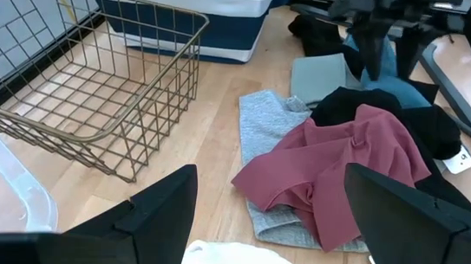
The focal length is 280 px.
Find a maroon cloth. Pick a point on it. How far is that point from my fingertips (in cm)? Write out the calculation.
Where the fingertips would meet: at (269, 173), depth: about 11.0 cm
Maroon cloth: at (294, 177), depth: about 27.8 cm
Ahead = object depth - fingertip depth = 27.8 - 11.0 = 16.8 cm
Right of the fingertips: about 4.0 cm
Down from the fingertips: about 3.3 cm
Distance = sqrt(ahead^2 + right^2 + down^2) = sqrt(16.8^2 + 4.0^2 + 3.3^2) = 17.6 cm
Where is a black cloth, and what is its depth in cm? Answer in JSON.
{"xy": [433, 129], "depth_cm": 31.4}
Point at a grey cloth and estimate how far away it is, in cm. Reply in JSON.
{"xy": [272, 113], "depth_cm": 38.7}
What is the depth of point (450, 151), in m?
0.32
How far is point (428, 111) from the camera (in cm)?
32.1
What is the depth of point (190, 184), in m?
0.09
